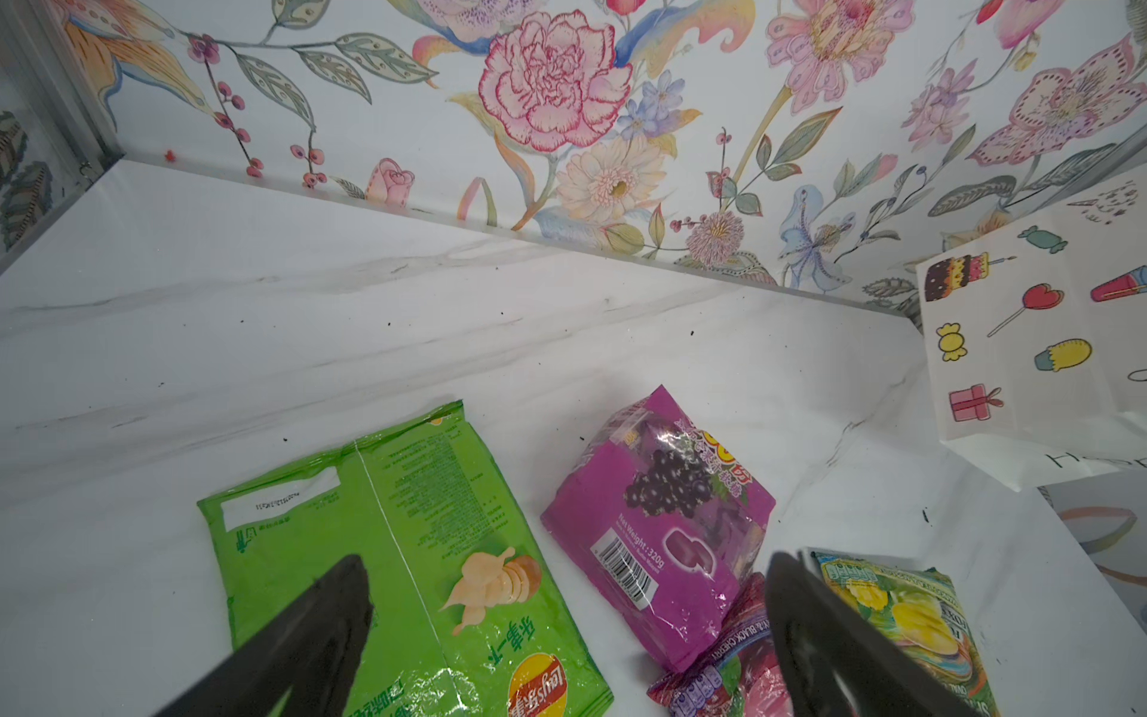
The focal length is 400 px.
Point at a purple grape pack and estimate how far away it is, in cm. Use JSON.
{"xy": [659, 511], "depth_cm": 28.4}
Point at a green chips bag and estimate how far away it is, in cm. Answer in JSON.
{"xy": [475, 646], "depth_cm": 24.4}
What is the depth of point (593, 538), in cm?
27.1
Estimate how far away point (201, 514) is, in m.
0.253
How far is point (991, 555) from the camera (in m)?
0.443
